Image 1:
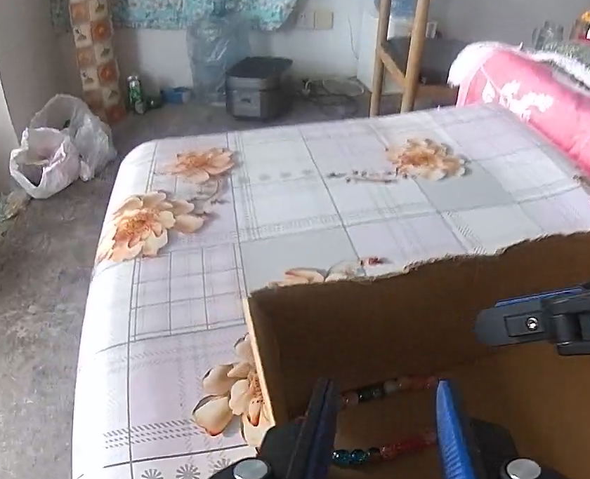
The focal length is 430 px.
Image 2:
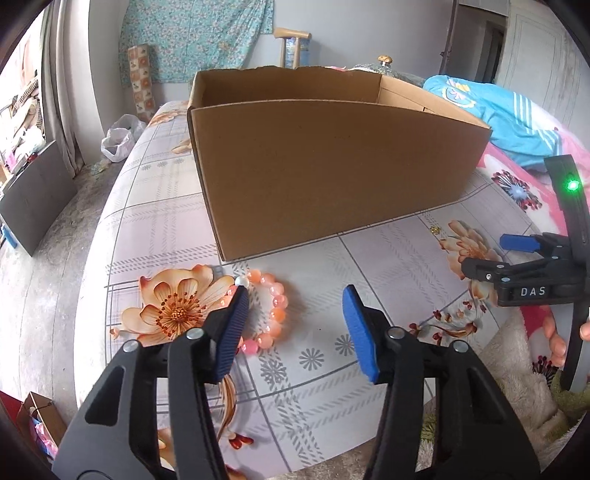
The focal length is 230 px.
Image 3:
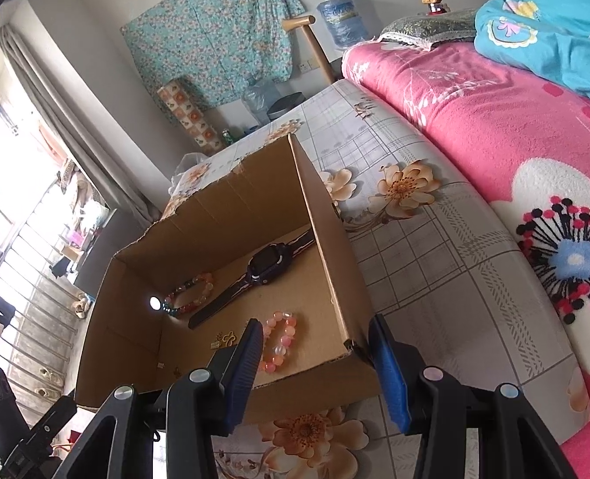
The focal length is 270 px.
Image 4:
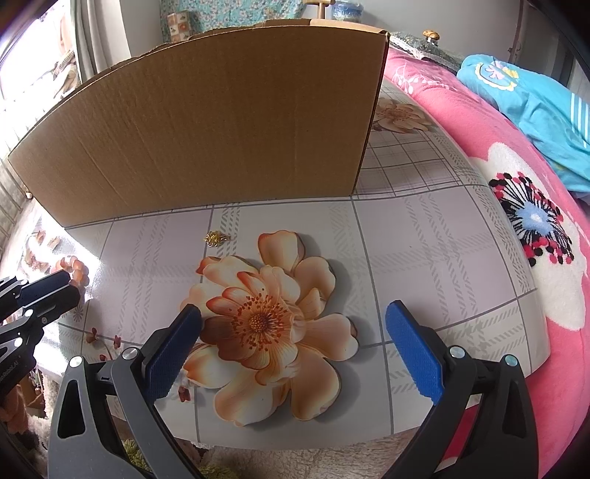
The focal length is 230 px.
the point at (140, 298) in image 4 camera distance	119mm
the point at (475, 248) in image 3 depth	183mm
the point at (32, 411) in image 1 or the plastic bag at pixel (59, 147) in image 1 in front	The point at (32, 411) in image 1
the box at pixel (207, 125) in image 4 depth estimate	99mm
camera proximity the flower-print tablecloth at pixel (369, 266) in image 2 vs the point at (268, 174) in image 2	The point at (268, 174) in image 2
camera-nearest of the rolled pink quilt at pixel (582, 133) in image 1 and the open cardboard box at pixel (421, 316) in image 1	The open cardboard box
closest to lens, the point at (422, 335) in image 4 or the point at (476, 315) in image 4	The point at (422, 335) in image 4
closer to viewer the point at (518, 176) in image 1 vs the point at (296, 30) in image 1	The point at (518, 176) in image 1
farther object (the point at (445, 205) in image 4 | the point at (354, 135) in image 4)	The point at (445, 205) in image 4
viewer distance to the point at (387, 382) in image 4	93mm
